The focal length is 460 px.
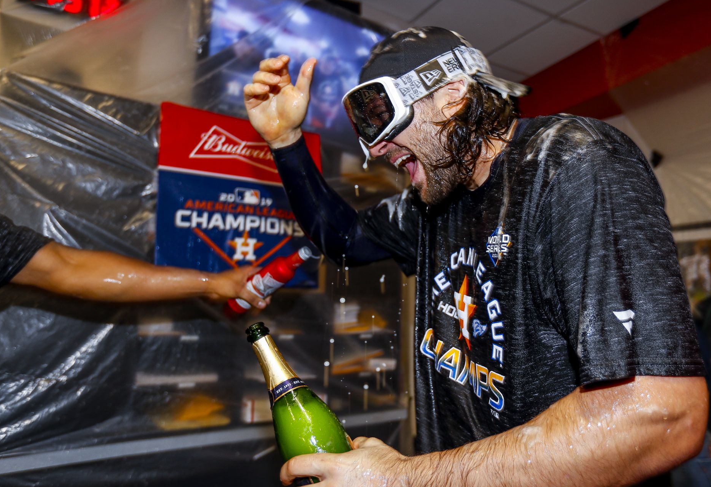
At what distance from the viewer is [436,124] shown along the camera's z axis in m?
1.01

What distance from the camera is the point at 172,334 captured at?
1773mm

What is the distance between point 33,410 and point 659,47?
3598 millimetres

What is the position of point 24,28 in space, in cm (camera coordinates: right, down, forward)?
(-114, -74, 155)

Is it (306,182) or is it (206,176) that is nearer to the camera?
(306,182)

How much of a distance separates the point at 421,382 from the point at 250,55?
1557 mm

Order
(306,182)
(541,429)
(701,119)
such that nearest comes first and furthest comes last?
(541,429), (306,182), (701,119)

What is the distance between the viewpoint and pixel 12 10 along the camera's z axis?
1520mm

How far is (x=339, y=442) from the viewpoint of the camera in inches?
37.7

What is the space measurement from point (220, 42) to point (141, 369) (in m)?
1.35

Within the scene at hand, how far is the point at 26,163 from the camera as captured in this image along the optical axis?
155 centimetres

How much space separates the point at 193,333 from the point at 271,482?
71 cm

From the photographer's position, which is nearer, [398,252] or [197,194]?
[398,252]

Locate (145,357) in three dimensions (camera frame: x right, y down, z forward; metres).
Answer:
(-0.79, 0.43, 1.72)

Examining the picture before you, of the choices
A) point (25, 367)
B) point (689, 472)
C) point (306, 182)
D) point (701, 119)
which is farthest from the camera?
point (701, 119)

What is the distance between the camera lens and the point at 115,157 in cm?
170

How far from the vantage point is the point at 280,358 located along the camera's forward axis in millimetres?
914

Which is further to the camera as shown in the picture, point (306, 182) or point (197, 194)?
point (197, 194)

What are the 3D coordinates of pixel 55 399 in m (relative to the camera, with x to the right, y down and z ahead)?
(-1.03, 0.53, 1.55)

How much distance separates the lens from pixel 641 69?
2907mm

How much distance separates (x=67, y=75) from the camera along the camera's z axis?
5.26 ft

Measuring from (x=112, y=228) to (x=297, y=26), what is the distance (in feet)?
4.02

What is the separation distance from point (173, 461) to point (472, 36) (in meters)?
2.94
